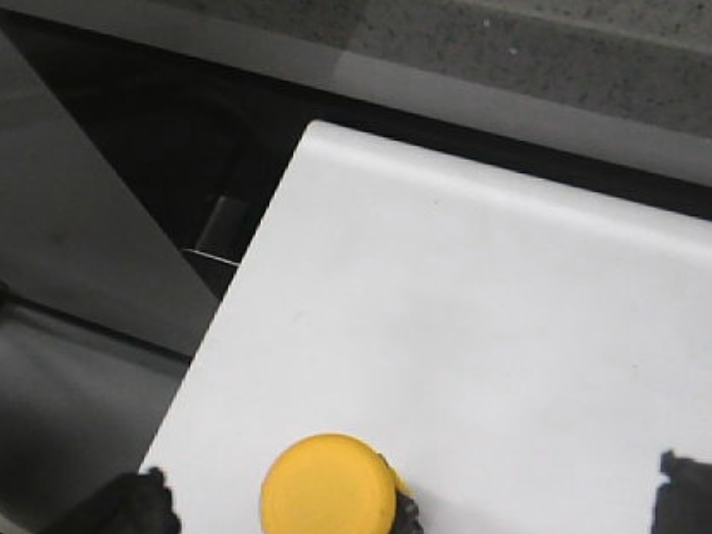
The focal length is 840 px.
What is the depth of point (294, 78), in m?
0.36
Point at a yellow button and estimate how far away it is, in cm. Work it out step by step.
Position in the image: (328, 488)
Edges: (261, 504), (395, 504)
Apparent size = 395 − 261 = 134 px
Actual size ≈ 3.7 cm
Depth = focal length × actual size ÷ apparent size = 840 × 3.7 ÷ 134 = 23.2 cm
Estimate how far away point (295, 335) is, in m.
0.33
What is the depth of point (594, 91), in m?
0.28
